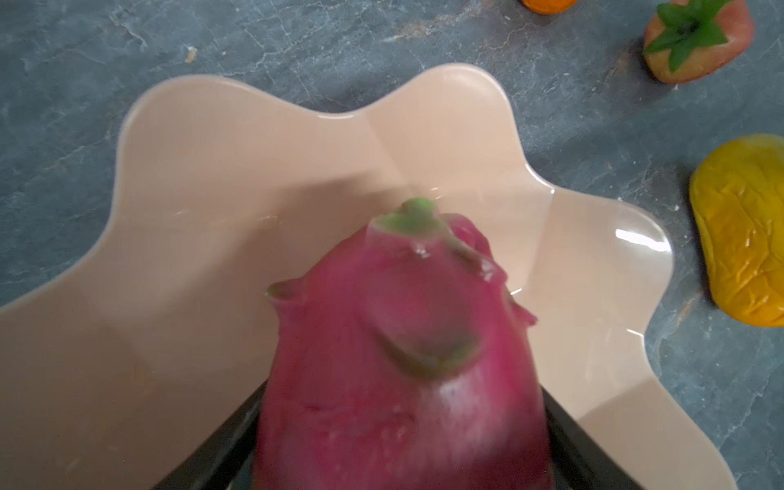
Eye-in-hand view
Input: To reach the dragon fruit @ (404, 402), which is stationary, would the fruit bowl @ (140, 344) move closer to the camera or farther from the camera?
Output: closer
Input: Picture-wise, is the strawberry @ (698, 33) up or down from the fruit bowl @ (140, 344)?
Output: up
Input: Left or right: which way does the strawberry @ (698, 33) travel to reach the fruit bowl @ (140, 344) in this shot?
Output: left
